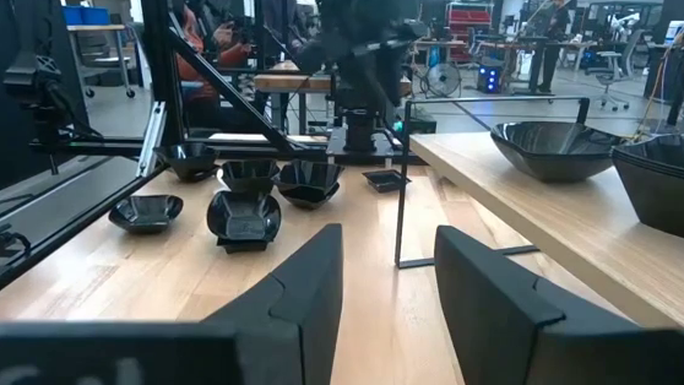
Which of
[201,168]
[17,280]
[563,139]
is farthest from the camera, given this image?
[201,168]

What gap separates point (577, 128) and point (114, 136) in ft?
3.32

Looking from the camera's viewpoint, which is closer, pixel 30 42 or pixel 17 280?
pixel 17 280

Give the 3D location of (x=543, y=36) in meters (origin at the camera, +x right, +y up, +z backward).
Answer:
(2.194, 1.699, -4.223)

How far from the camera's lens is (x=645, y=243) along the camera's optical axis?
7.90 inches

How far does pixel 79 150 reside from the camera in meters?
0.92

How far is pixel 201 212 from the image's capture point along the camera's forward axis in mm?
600

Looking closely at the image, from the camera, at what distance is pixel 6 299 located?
407 millimetres

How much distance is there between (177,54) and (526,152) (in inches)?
30.42

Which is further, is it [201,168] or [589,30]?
[589,30]

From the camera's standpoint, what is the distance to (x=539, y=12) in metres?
4.17

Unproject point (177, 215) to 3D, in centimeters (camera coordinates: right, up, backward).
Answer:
(-22.9, -3.1, -56.0)

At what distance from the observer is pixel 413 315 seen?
0.39 meters

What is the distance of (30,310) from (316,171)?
1.373 feet

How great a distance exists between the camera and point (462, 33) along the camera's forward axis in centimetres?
425.1

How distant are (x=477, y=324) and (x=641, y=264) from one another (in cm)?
15.3

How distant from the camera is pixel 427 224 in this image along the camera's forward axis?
565 mm

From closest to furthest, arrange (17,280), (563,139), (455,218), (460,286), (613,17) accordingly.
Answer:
(460,286) < (563,139) < (17,280) < (455,218) < (613,17)

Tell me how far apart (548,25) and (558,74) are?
53.9 centimetres

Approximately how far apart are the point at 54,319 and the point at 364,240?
339mm

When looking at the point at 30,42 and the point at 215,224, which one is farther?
the point at 30,42

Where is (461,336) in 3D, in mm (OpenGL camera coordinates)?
(26, -31, -86)

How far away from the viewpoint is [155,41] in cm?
77.0
